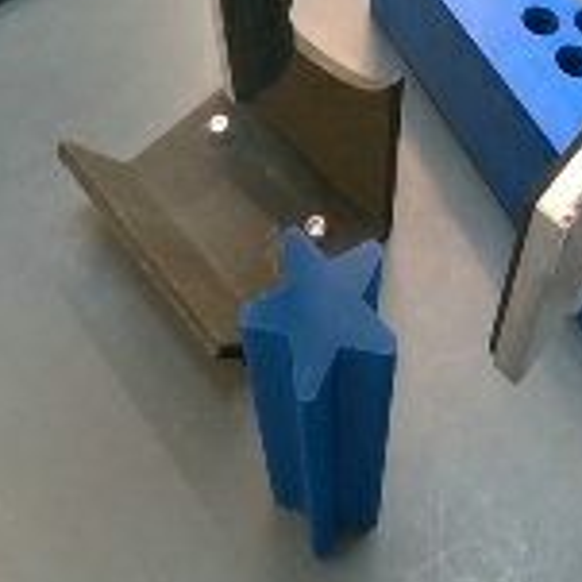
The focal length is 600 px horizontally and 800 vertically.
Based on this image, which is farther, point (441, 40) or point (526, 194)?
point (441, 40)

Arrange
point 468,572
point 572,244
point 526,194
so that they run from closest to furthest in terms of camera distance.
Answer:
1. point 572,244
2. point 468,572
3. point 526,194

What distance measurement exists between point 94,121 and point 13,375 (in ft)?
0.403

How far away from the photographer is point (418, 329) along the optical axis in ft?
0.901

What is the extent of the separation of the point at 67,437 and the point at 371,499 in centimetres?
13.3

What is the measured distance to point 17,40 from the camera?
38.6 centimetres

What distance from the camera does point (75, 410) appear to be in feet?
0.882

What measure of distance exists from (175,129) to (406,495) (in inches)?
7.52

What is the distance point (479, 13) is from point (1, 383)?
0.260m

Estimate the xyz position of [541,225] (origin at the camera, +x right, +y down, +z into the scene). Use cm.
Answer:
(4.5, -0.9, 10.5)

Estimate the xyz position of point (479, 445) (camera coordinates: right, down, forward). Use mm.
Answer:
(80, 49, 247)

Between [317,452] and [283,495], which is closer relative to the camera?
[317,452]

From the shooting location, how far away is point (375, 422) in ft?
0.591

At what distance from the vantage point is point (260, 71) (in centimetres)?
16.8

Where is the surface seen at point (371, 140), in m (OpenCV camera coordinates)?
(0.037, -0.051, 0.269)

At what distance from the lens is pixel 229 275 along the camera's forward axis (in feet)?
0.940

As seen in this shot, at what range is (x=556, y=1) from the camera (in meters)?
0.297

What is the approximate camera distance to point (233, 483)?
9.79 inches

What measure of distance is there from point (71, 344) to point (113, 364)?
0.022 metres

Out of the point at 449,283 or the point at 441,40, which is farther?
the point at 441,40

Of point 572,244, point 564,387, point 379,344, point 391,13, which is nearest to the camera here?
point 572,244

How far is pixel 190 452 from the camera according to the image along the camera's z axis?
25.6cm

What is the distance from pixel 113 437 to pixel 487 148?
206 millimetres
